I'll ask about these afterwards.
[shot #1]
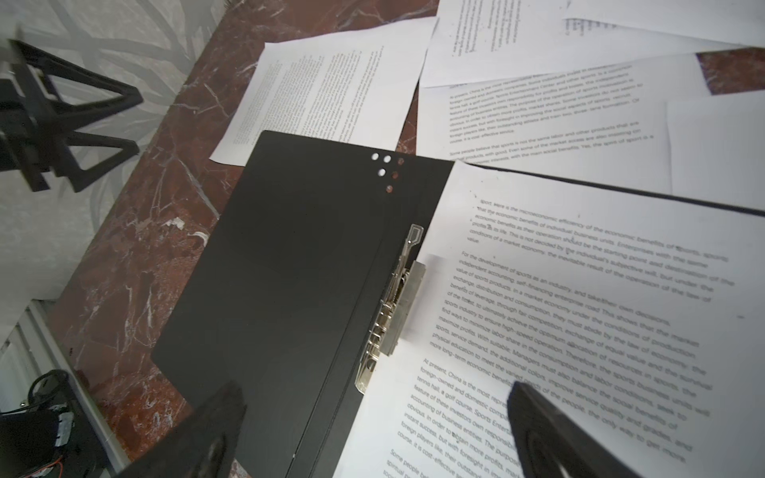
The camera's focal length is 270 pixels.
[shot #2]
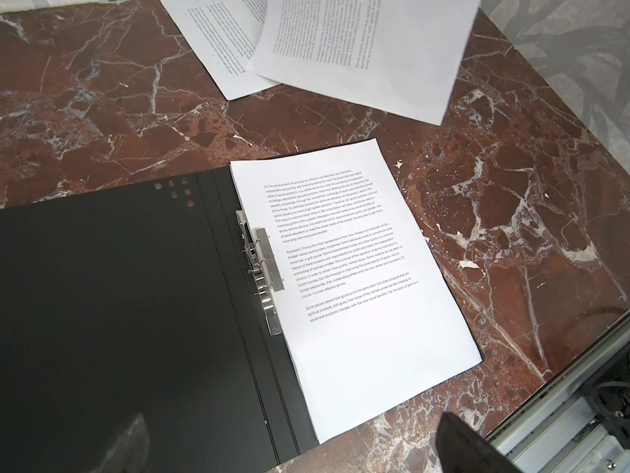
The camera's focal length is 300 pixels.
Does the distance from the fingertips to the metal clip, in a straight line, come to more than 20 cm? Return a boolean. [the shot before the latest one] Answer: false
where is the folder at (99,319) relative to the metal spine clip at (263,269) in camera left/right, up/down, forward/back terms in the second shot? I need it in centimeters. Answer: 15.5 left, then 4.4 down, then 3.5 back
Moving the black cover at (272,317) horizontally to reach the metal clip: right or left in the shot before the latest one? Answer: right
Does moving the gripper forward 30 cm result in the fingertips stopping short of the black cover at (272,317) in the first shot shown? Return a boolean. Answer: false
